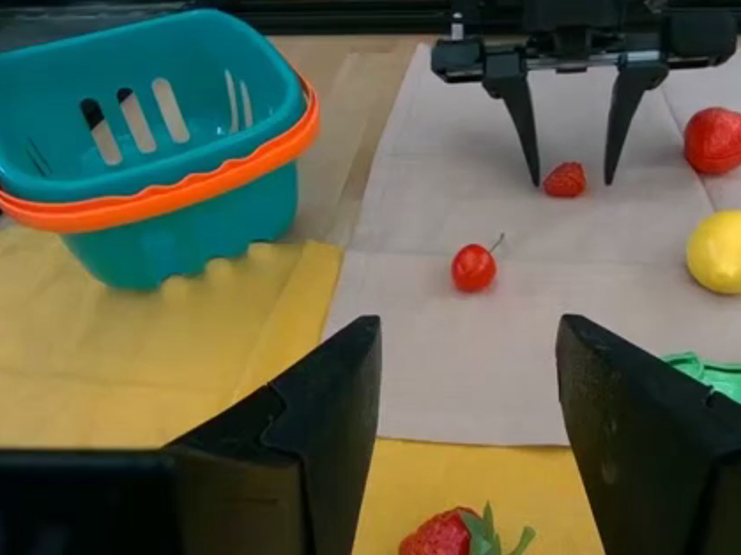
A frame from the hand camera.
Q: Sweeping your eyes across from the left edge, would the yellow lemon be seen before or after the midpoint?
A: after
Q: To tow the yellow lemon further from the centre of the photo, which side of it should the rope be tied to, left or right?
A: right
